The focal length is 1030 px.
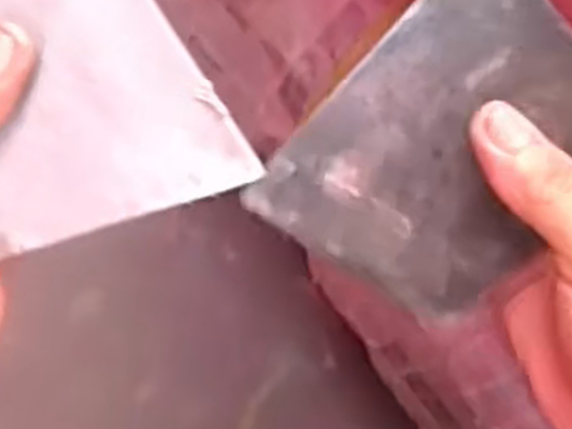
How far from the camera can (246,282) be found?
55.47 inches

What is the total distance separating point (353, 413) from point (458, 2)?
114.4cm

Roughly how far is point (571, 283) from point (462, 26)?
0.085 metres

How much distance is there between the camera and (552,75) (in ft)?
1.100

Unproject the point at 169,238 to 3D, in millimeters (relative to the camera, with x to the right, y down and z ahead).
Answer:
(-156, 32, 1379)

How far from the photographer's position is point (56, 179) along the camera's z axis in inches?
12.38

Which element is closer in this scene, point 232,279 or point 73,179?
point 73,179

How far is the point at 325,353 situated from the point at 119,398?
281mm

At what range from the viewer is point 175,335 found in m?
1.399

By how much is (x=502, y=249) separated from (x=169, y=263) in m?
1.047

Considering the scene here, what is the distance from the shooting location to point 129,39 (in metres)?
0.299

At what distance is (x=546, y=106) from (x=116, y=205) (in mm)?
140

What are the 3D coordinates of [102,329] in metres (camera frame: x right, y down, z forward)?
(-0.243, 0.152, 1.367)

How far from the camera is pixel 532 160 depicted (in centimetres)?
33.0

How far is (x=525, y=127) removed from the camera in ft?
1.089

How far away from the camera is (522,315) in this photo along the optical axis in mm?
371

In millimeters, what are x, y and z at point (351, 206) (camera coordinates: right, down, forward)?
(22, -3, 365)

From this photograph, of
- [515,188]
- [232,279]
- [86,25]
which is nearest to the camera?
[86,25]

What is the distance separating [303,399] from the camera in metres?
1.425

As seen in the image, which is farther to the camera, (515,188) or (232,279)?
(232,279)

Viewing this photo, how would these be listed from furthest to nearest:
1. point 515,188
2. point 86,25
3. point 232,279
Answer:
point 232,279
point 515,188
point 86,25

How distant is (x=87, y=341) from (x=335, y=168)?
105.6 centimetres
